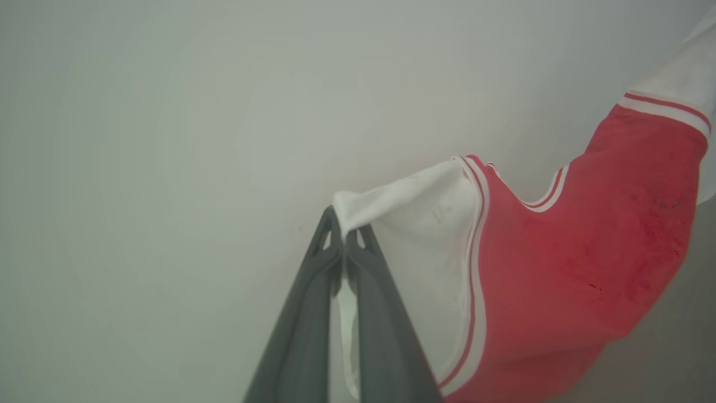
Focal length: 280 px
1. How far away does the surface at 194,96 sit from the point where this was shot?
roughly 26.7 cm
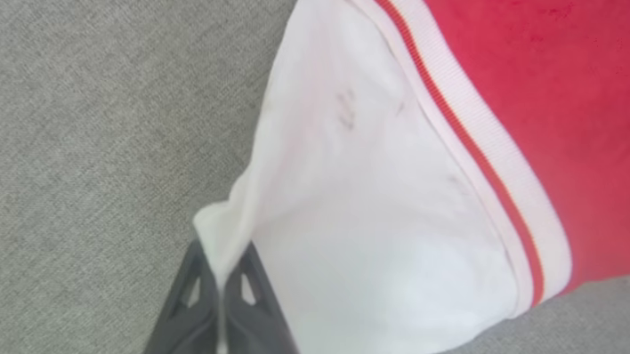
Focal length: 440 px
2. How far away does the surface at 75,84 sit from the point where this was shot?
roughly 16.6 cm
